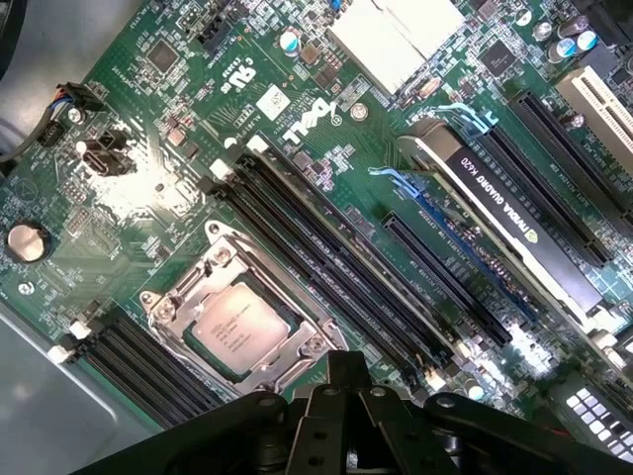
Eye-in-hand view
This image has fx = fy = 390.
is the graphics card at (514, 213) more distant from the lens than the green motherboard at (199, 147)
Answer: No
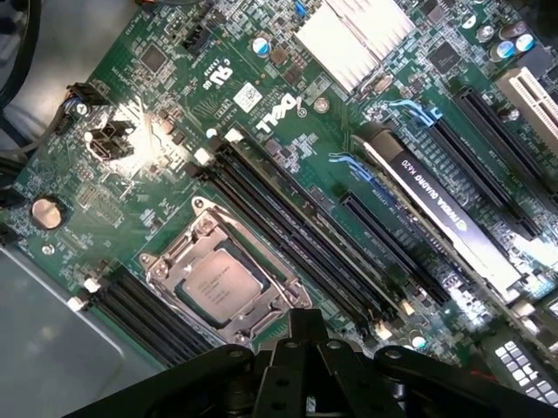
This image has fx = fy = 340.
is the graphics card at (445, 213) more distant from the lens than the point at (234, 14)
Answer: No
